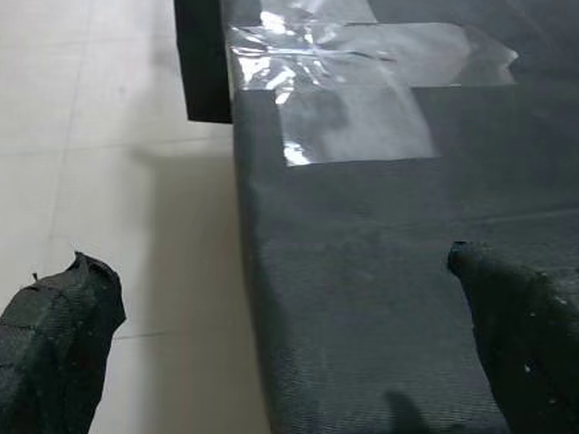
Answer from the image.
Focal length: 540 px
(1) what's the real distance the spot at <263, 220> to the spot at <539, 418>
Report lengths in centimeters. Roughly is fine. Digits only.
Solution: 13
(2) Camera-to-spot at <263, 220> range (centimeters)? Roughly is fine. Digits only.
Solution: 20
(3) Say the depth of the spot at <539, 418>. Report lengths in centimeters. Roughly is fine. Digits only.
Solution: 8
(4) is the spot at <349, 374> behind the spot at <338, 82> depth-wise
Return a boolean.
Solution: false
(5) What's the z-distance of the spot at <118, 288> from the camera (centimeters)? Roughly is fine. Digits only.
Solution: 10
